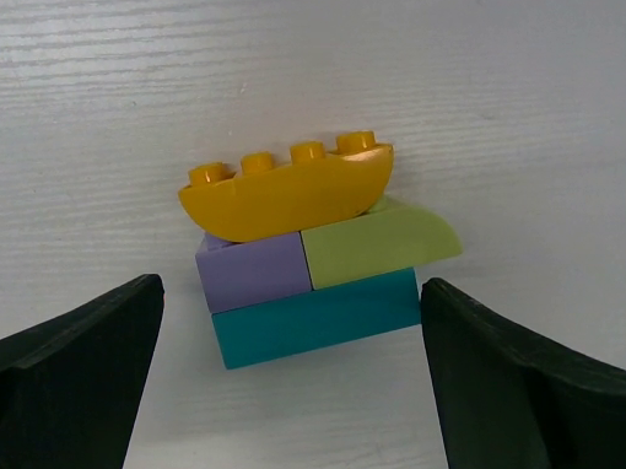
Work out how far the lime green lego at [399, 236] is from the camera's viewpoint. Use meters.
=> Close to 0.141m.
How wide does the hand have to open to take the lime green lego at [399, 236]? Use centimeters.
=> I'd estimate 1.9cm.
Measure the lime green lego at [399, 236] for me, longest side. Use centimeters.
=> Somewhere around 4.2cm.
